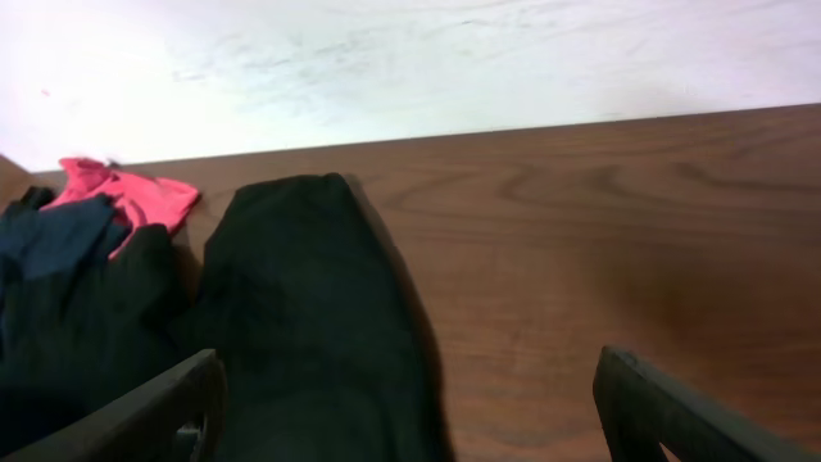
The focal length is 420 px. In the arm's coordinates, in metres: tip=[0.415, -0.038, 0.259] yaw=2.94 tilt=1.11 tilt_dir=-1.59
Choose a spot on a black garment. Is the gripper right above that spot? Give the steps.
Black garment: pixel (300, 313)
Spot straight below the gripper: below the image
Gap right in the image: about -0.212 m
Gap up in the image: about 0.163 m
Image right, in the arm's axes = (cos(yaw), sin(yaw)) = (cos(2.94), sin(2.94)) = (-0.980, 0.200)
Image up, in the arm's axes = (-sin(yaw), cos(yaw)) = (-0.200, -0.980)
Move = gap right * image right + gap up * image up = -0.212 * (-0.980, 0.200) + 0.163 * (-0.200, -0.980) = (0.175, -0.202) m
Target = tip + move = (0.415, -0.038) + (0.175, -0.202) = (0.590, -0.240) m
Distance to move = sqrt(0.175^2 + (-0.202)^2) = 0.267 m
Lined up (within 0.02 m)? 0.267 >= 0.02, so no
